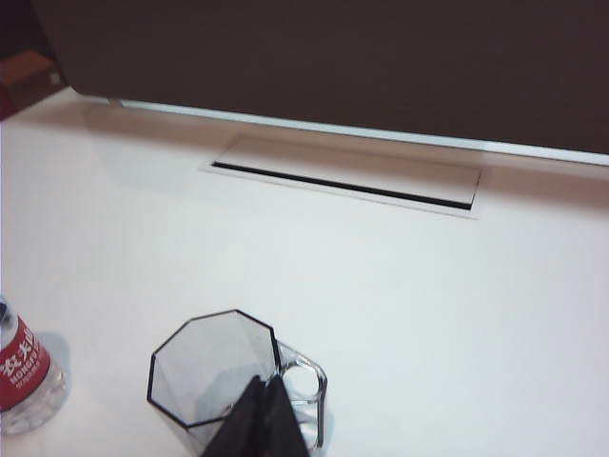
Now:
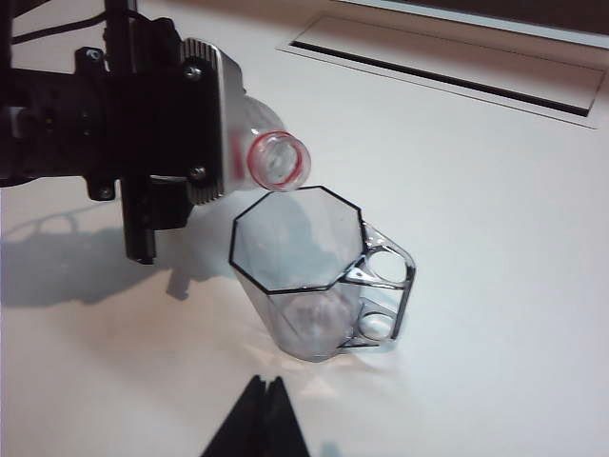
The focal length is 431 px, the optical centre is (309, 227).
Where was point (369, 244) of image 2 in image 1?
[283, 361]
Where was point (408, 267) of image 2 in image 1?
[319, 378]
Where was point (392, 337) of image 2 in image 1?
[318, 445]
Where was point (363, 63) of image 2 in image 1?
[276, 177]
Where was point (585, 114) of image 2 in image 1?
[469, 208]
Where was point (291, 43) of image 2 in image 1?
[212, 163]
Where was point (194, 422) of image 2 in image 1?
out of view
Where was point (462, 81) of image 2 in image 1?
[364, 187]
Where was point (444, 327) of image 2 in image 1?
[370, 427]
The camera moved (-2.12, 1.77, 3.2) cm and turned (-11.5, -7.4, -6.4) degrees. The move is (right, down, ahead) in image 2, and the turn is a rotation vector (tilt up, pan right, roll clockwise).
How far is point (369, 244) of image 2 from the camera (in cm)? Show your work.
Same point in image 1: (283, 361)
Lens distortion: small
With the camera's turn undone = (283, 361) rotated by (11.5, 7.4, 6.4) degrees = (329, 270)
Disparity in x = 329 − 369 = -40 px
Pixels from centre = 329 − 309 = 20 px
Depth = (focal length × move right − pixels from centre × move ahead) / disparity = (431 × (-2.12) − 20 × 3.2) / (-40) = (-913.72 − 64) / (-40) = -977.72 / (-40) = 24.4 cm
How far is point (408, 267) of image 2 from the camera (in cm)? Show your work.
Same point in image 1: (319, 378)
Lens distortion: small
With the camera's turn undone = (319, 378) rotated by (11.5, 7.4, 6.4) degrees = (362, 290)
Disparity in x = 362 − 408 = -46 px
Pixels from centre = 362 − 309 = 53 px
Depth = (focal length × move right − pixels from centre × move ahead) / disparity = (431 × (-2.12) − 53 × 3.2) / (-46) = (-913.72 − 169.6) / (-46) = -1083.32 / (-46) = 23.6 cm
